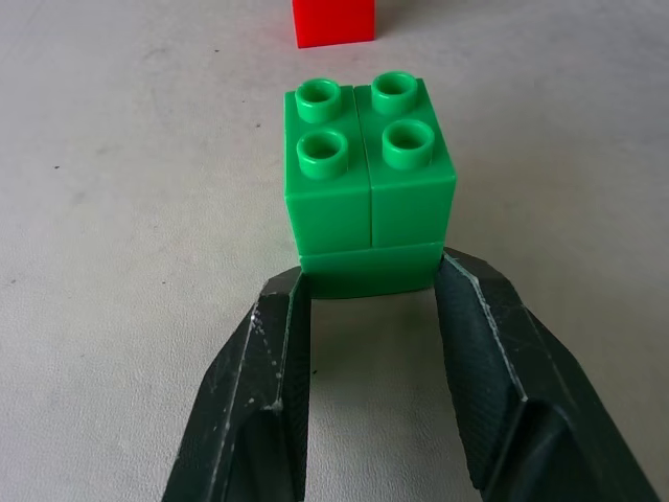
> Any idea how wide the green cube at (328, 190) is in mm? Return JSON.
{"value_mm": 16}
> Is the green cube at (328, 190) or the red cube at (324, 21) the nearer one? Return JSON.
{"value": "green cube"}
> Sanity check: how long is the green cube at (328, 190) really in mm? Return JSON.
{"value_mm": 39}
